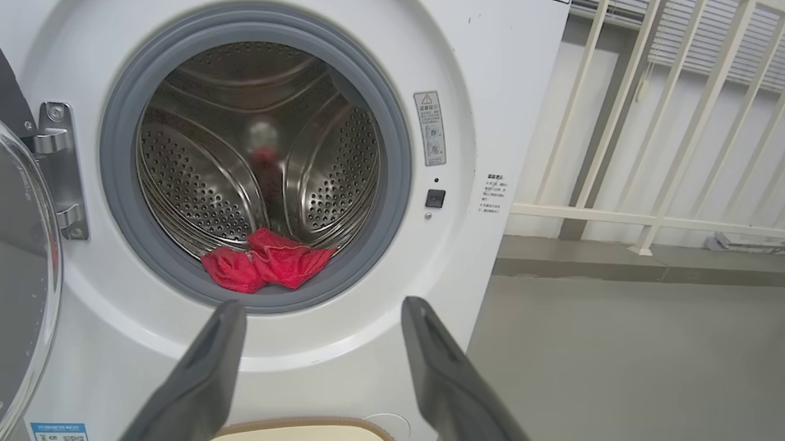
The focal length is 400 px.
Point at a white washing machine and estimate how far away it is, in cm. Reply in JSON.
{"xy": [293, 94], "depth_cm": 70.5}
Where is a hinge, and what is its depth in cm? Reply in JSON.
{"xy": [56, 140], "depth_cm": 36.6}
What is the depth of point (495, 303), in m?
1.198
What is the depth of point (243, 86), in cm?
68.4
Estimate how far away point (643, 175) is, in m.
1.548
